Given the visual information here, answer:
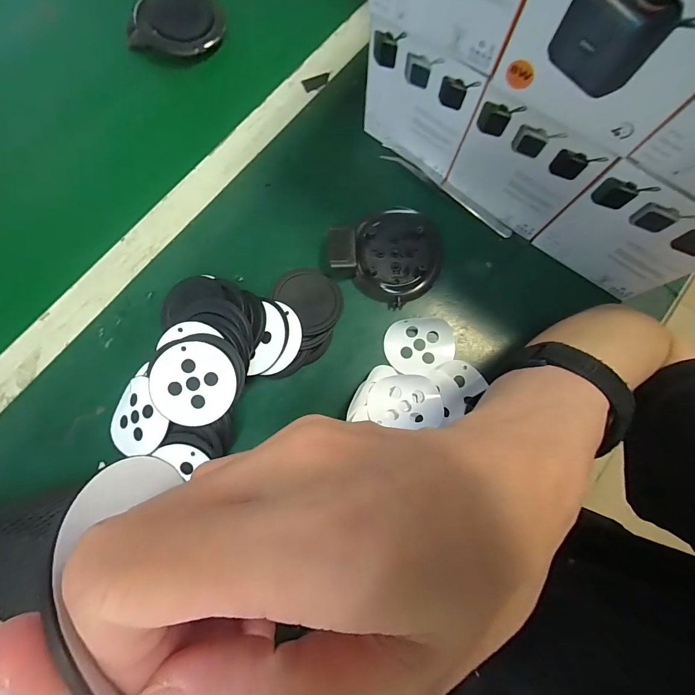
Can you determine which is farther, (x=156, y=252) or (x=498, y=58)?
(x=156, y=252)

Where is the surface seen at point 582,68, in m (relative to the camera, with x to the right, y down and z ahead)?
(0.129, -0.153, 0.190)

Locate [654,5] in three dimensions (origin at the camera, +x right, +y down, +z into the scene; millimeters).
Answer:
(139, -155, 156)

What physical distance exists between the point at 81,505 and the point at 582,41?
286mm

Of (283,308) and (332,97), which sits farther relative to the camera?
(332,97)

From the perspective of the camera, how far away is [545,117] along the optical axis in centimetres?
22.6

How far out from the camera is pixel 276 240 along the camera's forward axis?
0.323 metres

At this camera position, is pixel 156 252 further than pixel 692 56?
Yes

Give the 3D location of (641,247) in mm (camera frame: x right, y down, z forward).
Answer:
(220, -75, 258)

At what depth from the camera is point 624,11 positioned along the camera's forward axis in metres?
0.163

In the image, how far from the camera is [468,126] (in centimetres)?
26.9

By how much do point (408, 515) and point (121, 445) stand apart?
279mm

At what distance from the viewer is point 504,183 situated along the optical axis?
292 millimetres

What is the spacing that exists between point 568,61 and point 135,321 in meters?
0.356

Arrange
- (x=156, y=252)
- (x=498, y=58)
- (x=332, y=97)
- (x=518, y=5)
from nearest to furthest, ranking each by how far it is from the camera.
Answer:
(x=518, y=5) → (x=498, y=58) → (x=156, y=252) → (x=332, y=97)

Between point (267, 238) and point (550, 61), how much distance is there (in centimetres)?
23.8

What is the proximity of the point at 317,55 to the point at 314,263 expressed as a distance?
0.235 meters

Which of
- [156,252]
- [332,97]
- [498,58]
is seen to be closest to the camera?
[498,58]

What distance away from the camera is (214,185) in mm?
330

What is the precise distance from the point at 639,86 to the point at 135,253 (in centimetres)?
37.6

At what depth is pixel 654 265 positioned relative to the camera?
26.3 centimetres

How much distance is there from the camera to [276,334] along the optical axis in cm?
28.2

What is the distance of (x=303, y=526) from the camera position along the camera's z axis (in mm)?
62
